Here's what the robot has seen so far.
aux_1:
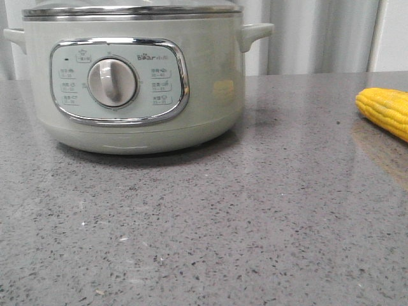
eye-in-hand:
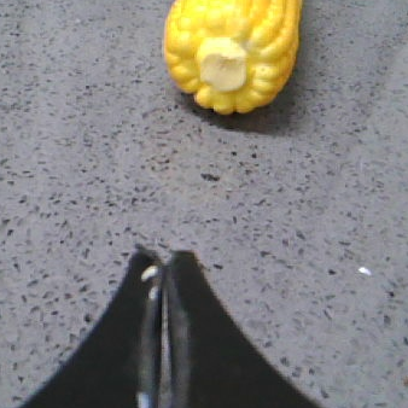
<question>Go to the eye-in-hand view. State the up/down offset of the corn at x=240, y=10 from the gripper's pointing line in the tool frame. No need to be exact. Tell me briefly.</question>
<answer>37 millimeters up relative to the gripper axis.</answer>
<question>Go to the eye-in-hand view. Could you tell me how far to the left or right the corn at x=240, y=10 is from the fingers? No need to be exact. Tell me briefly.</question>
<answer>Close to 27 millimeters right.</answer>
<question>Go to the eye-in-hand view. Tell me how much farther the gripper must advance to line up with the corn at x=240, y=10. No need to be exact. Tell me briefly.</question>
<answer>Around 113 millimeters to go.</answer>
